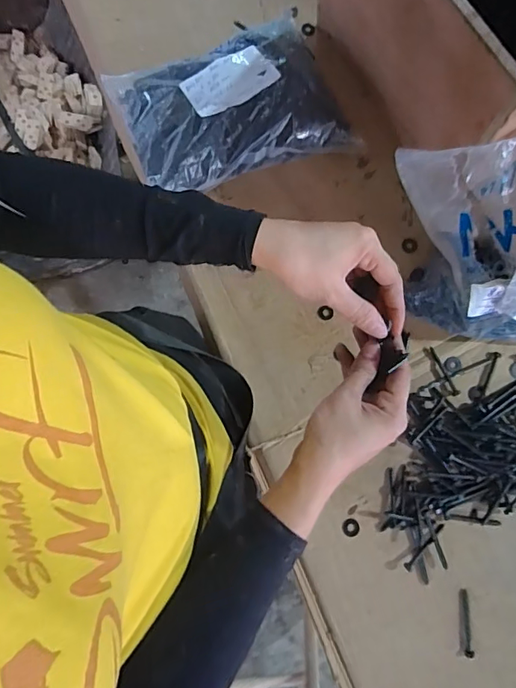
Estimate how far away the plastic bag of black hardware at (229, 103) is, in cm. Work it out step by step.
Opposite edges: (133, 149), (323, 78)
Physical size ≈ 25.7 cm
Size in the image = √((323 − 133)² + (149 − 78)²) = 203 px
Focal length ≈ 460 px
Depth = focal length × physical size / size in the image = 460 × 25.7 / 203 = 58.2 cm
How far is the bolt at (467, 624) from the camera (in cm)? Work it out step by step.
Opposite edges: (462, 588), (469, 659)
Physical size ≈ 7.6 cm
Size in the image = √((469 − 462)² + (659 − 588)²) = 71 px
Depth = focal length × physical size / size in the image = 460 × 7.6 / 71 = 49.2 cm
